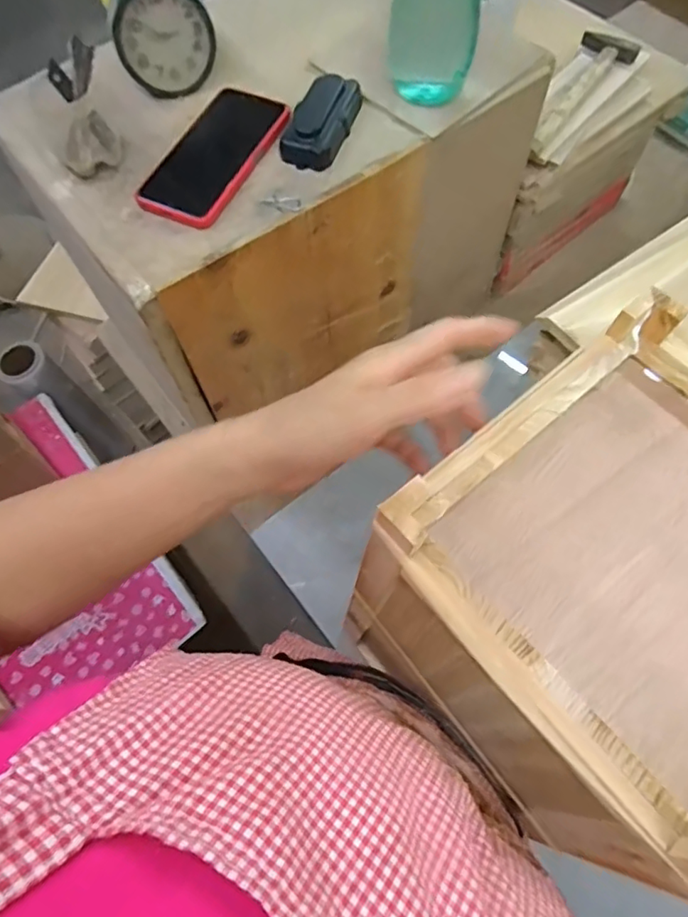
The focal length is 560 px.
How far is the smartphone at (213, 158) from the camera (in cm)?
51.2
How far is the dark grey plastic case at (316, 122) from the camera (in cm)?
52.5
